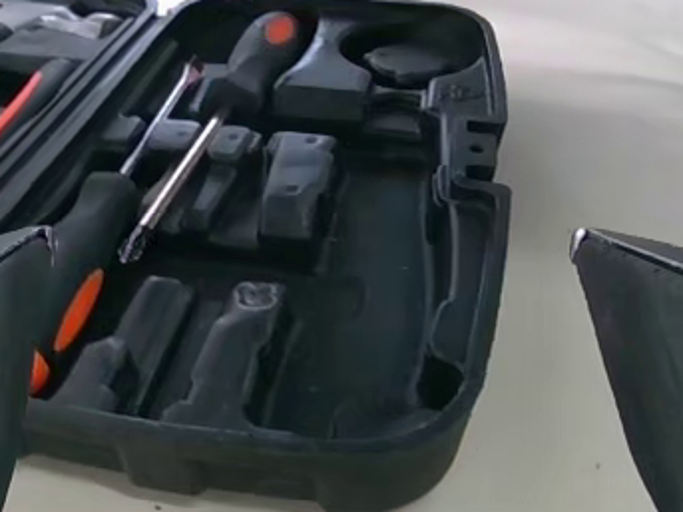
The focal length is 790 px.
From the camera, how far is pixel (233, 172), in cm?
24.9 centimetres

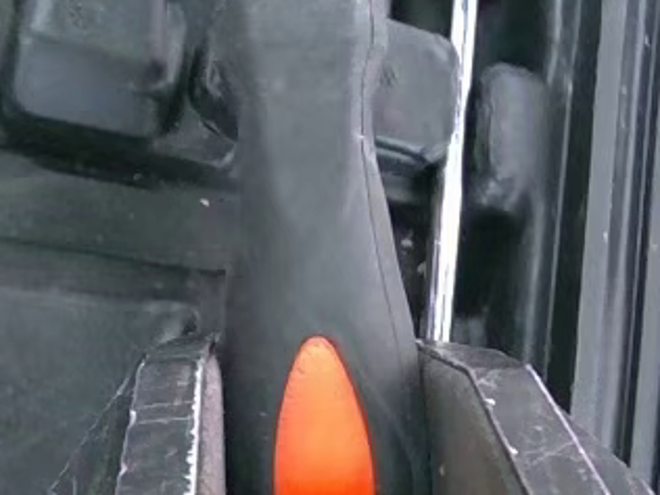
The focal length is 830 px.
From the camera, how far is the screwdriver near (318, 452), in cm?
8.3 centimetres

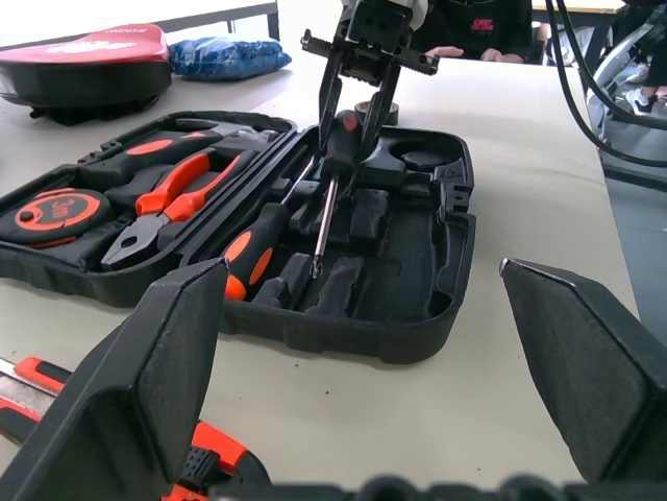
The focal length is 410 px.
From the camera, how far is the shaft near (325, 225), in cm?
23.3 centimetres

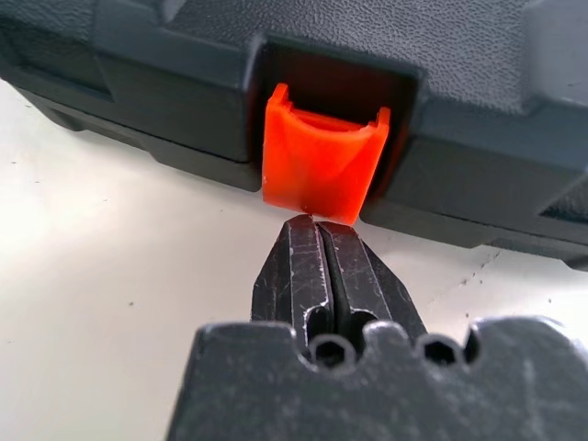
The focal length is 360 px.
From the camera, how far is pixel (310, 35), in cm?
6.6 centimetres

